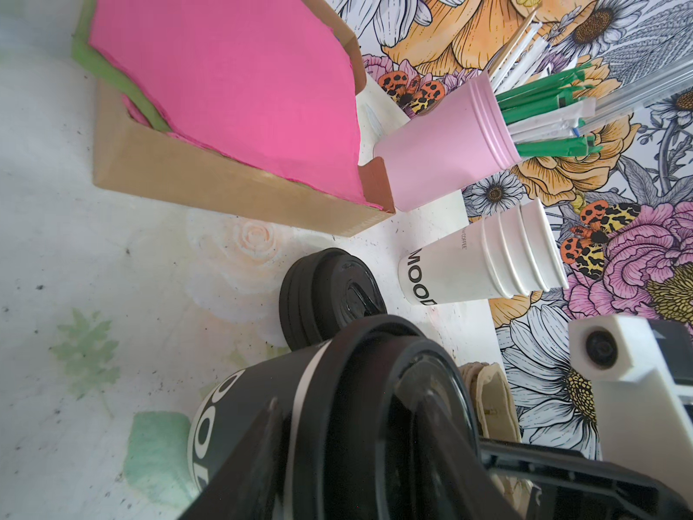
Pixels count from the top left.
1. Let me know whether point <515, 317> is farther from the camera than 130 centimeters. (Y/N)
N.
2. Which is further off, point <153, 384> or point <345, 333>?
point <153, 384>
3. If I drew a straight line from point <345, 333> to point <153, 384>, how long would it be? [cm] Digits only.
10.6
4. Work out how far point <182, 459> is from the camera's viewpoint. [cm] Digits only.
14.2
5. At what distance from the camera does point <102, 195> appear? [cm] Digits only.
14.3
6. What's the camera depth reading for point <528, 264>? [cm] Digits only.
26.5
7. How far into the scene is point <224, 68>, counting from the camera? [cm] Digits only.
15.8
